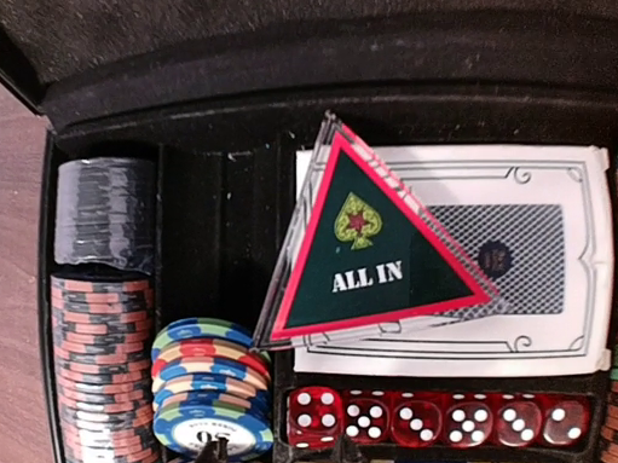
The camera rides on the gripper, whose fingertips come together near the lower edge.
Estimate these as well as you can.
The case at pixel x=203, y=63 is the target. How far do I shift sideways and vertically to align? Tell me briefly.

Just 2.2 cm to the left and 8.9 cm up.

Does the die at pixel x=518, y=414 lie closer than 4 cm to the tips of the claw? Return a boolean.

False

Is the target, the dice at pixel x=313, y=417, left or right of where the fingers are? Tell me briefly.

From what I can see, right.

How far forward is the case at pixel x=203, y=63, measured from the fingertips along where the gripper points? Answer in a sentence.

It's 5.9 cm.

